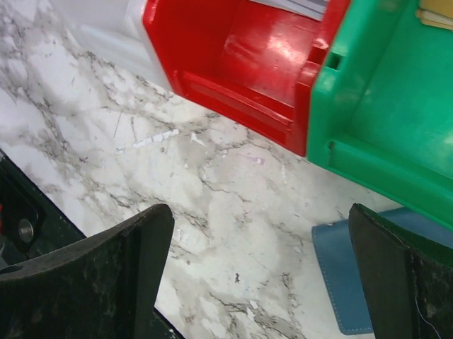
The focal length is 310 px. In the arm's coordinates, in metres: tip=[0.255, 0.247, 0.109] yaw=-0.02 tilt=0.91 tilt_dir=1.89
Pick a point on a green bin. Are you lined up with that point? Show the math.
Green bin: pixel (439, 113)
Where the gripper would land if it went straight down: (313, 192)
Offset right in the image ≈ 0.085 m
Offset up in the image ≈ 0.055 m
Image right, in the arm's axes = (cos(yaw), sin(yaw)) = (cos(-0.02), sin(-0.02)) = (1.000, -0.020)
Image up, in the arm's axes = (-sin(yaw), cos(yaw)) = (0.020, 1.000)
Move = offset right × image right + offset up × image up = 0.085 × (1.000, -0.020) + 0.055 × (0.020, 1.000) = (0.086, 0.053) m
New position = tip + move = (0.255, 0.247) + (0.086, 0.053) = (0.341, 0.300) m
Length of the move = √(0.086² + 0.053²) = 0.101 m
Lined up (within 0.02 m)? 0.101 ≥ 0.02, so no
